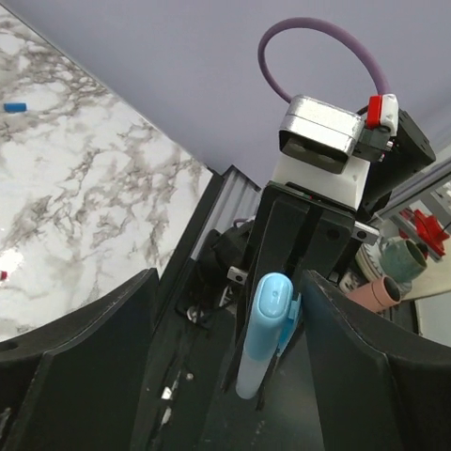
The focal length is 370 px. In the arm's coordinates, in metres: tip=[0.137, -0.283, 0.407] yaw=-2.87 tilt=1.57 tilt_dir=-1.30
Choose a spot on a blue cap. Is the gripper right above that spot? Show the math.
Blue cap: pixel (272, 298)
Spot straight below the gripper: (17, 436)
Offset right in the picture ~ 0.007 m
Offset up in the picture ~ -0.016 m (as if seen from straight overhead; perspective puts the point's pixel above the landing spot)
Picture right, in the arm's axes = (cos(yaw), sin(yaw)) = (cos(-2.87), sin(-2.87)) = (-0.963, -0.268)
Picture up, in the arm's axes = (-sin(yaw), cos(yaw)) = (0.268, -0.963)
Move = offset right * picture right + offset up * picture up = 0.007 * (-0.963, -0.268) + (-0.016) * (0.268, -0.963) = (-0.011, 0.014) m
Target = tip + move = (0.137, -0.283) + (-0.011, 0.014) = (0.126, -0.269) m
Distance to move = sqrt((-0.011)**2 + 0.014**2) = 0.018 m
Lined up (within 0.02 m)? 0.018 < 0.02, so yes
